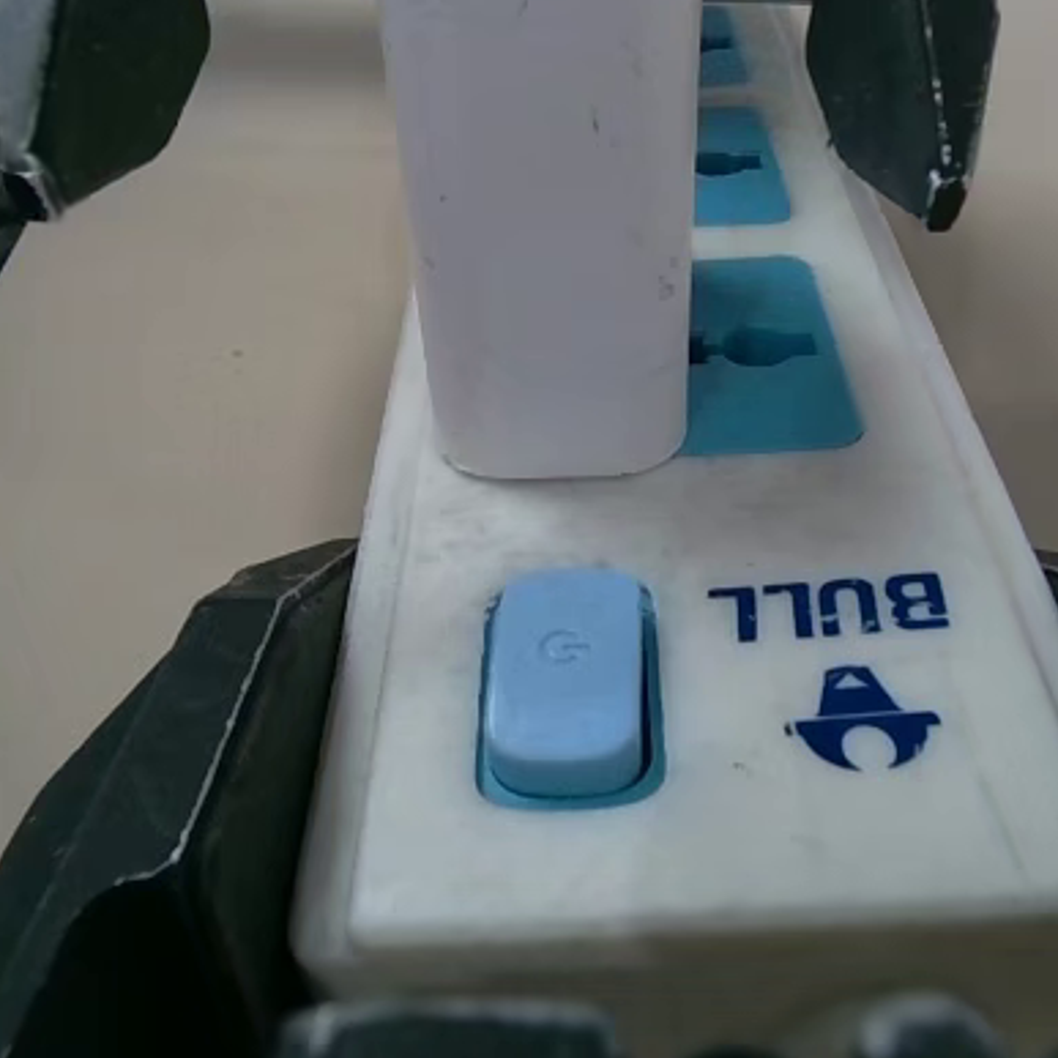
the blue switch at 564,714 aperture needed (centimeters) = 1.0
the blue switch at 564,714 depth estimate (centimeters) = 7.0
